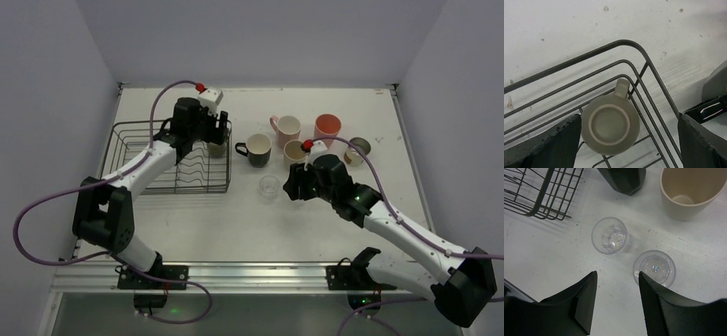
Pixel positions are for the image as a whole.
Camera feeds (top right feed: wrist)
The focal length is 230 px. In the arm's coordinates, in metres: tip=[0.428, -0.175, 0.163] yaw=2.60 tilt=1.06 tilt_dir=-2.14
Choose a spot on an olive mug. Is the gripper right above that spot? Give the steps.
Olive mug: pixel (609, 126)
Spot straight below the gripper: (627, 132)
Gap right in the picture ~ -0.017 m
Gap up in the picture ~ 0.006 m
Picture right, in the arm's axes = (cos(yaw), sin(yaw)) = (cos(2.60), sin(2.60)) = (-0.857, 0.516)
Picture up, in the arm's axes = (-sin(yaw), cos(yaw)) = (-0.516, -0.857)
Move = gap right * picture right + gap up * picture up = -0.017 * (-0.857, 0.516) + 0.006 * (-0.516, -0.857) = (0.011, -0.014) m
Target = tip + move = (0.428, -0.175) + (0.011, -0.014) = (0.439, -0.189) m
Distance to move = sqrt(0.011**2 + (-0.014)**2) = 0.018 m
Lined up (within 0.02 m)? 0.018 < 0.02, so yes
